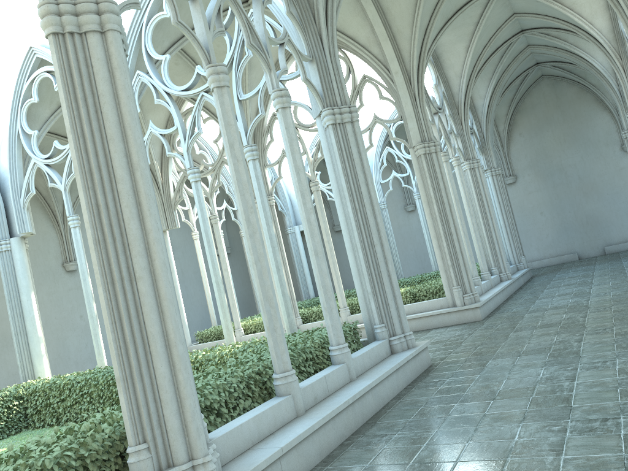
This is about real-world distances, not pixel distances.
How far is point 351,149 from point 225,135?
2.89 meters

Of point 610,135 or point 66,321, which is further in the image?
point 610,135

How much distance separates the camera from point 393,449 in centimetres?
488

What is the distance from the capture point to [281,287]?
350 inches

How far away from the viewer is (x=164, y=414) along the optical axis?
384 centimetres

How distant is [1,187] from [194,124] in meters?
5.90

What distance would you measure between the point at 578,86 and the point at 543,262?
736cm

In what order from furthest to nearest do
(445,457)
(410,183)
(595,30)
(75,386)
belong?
(410,183), (595,30), (75,386), (445,457)

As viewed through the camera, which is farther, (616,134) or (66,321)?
(616,134)

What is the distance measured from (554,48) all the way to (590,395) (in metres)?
16.2

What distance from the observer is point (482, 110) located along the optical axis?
755 inches

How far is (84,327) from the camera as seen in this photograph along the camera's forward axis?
1823 centimetres

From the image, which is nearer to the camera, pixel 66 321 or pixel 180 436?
pixel 180 436

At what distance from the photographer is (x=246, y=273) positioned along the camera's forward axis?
87.8ft

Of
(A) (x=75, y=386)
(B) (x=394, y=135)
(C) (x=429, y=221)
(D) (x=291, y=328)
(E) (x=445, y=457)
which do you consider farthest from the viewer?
(B) (x=394, y=135)

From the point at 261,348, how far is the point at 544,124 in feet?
63.3

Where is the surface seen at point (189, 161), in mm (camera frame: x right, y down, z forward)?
(-2207, -1313, 9665)

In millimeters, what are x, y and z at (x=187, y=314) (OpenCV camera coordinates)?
(-5235, 3299, 22590)

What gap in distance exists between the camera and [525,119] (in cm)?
2316

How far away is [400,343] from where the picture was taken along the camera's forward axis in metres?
7.82

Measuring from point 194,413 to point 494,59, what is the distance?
56.9 feet

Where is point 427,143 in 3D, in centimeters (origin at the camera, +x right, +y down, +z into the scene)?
(253, -205, 1215)

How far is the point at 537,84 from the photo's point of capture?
2289 centimetres
